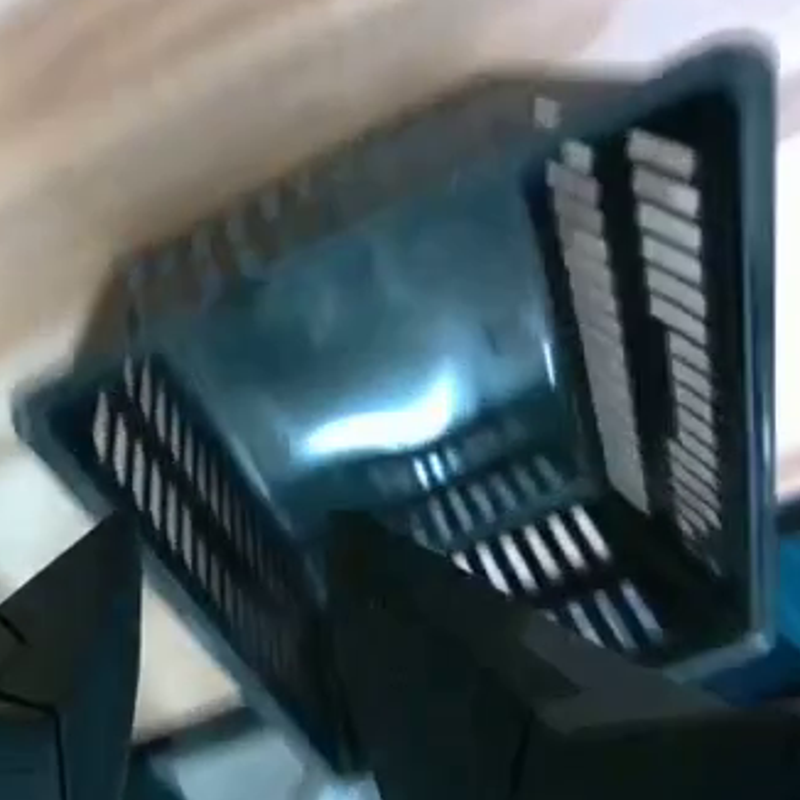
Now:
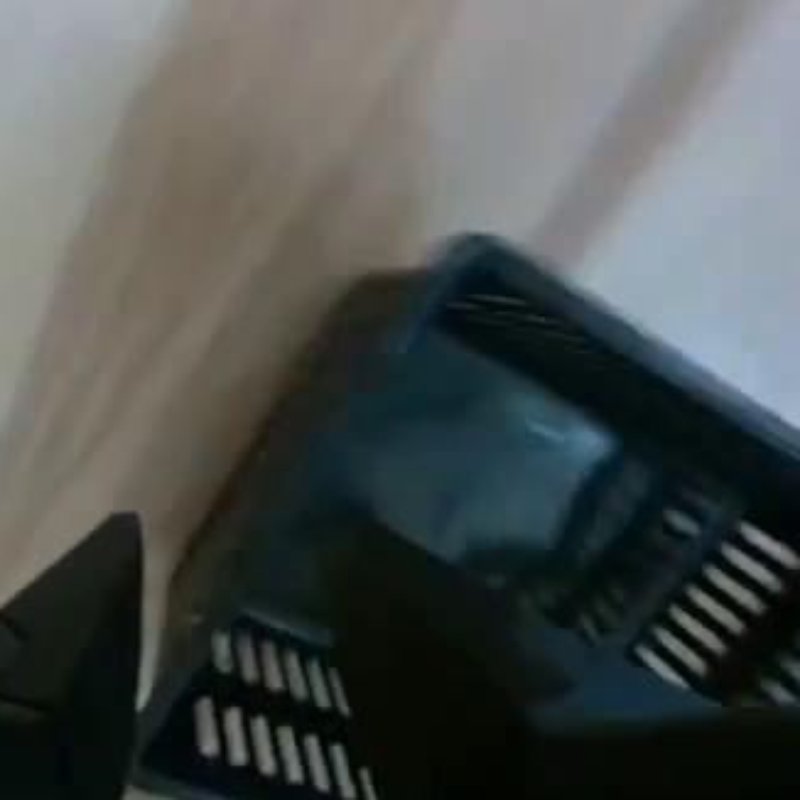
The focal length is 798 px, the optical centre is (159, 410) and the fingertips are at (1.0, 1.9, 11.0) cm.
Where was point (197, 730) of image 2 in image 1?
[95, 418]
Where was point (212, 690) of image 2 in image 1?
[116, 395]
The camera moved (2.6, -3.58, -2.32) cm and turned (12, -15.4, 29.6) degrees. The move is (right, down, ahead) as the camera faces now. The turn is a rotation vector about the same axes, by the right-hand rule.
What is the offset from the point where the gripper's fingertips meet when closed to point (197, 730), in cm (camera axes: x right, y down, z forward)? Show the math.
Same point in image 1: (95, 418)
Lens distortion: small
Corrected for the turn = (95, 418) rotated by (-12, 15.4, -29.6) degrees = (361, 559)
Disparity in y = 559 − 730 = -171 px
Pixels from centre = 559 − 410 = 149 px
Depth = (focal length × move down − pixels from centre × move ahead) ÷ disparity = (798 × (-3.58) − 149 × (-2.32)) ÷ (-171) = (-2856.84 − (-345.68)) ÷ (-171) = -2511.16 ÷ (-171) = 14.7 cm
Right of the camera = (x − centre x) × depth ÷ focal length = (197 − 159) × 14.7 ÷ 798 = 0.7 cm
Down from the camera = (y − centre y) × depth ÷ focal length = (730 − 410) × 14.7 ÷ 798 = 5.9 cm
From the fingertips = (right, down, depth) − fingertips = (0.7, 5.9, 14.7) − (1.0, 1.9, 11.0) = (-0.3, 4.0, 3.7) cm
Is that point where the fingertips would close? no
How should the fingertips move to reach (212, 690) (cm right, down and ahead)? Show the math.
Same point in image 1: (116, 395)
Lens distortion: small
Corrected for the turn = (116, 395) rotated by (-12, 15.4, -29.6) degrees = (368, 527)
Disparity in y = 527 − 690 = -163 px
Pixels from centre = 527 − 410 = 117 px
Depth = (focal length × move down − pixels from centre × move ahead) ÷ disparity = (798 × (-3.58) − 117 × (-2.32)) ÷ (-163) = (-2856.84 − (-271.44)) ÷ (-163) = -2585.4 ÷ (-163) = 15.9 cm
Right of the camera = (x − centre x) × depth ÷ focal length = (212 − 159) × 15.9 ÷ 798 = 1.1 cm
Down from the camera = (y − centre y) × depth ÷ focal length = (690 − 410) × 15.9 ÷ 798 = 5.6 cm
From the fingertips = (right, down, depth) − fingertips = (1.1, 5.6, 15.9) − (1.0, 1.9, 11.0) = (0.1, 3.7, 4.9) cm
Is that point where the fingertips would close? no
